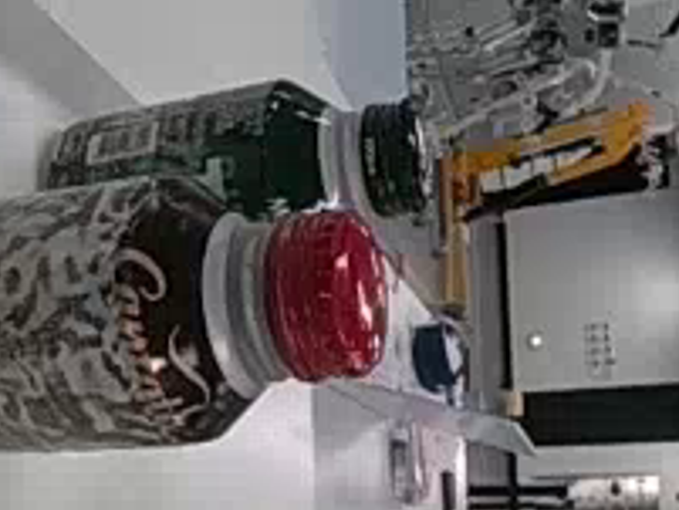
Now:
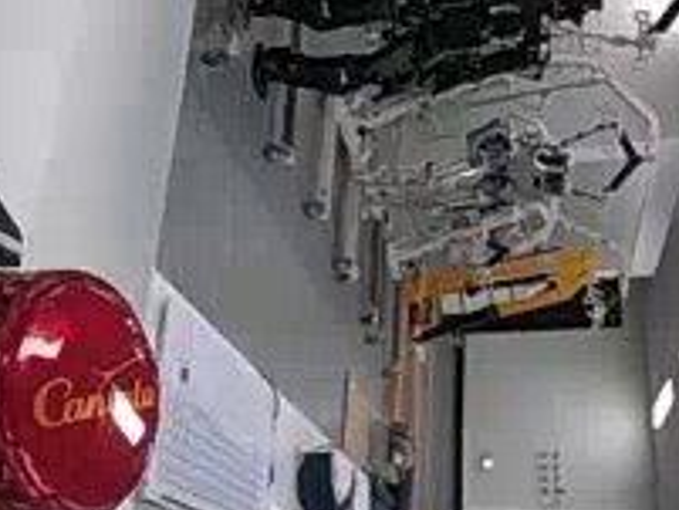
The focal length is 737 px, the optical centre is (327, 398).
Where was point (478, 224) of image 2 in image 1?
[524, 88]
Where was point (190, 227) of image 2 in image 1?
hidden
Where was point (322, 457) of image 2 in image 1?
[432, 331]
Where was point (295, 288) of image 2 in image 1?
hidden
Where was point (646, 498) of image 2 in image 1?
out of view
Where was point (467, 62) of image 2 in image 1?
out of view
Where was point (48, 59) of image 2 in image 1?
out of view
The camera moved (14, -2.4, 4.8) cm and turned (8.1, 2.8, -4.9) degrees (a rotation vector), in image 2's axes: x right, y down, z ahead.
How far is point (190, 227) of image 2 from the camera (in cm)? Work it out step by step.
In image 1: hidden, so can't triangulate
Depth by eye: about 238.3 cm
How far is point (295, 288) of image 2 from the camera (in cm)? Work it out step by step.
In image 1: hidden, so can't triangulate
Depth by eye: about 338.7 cm
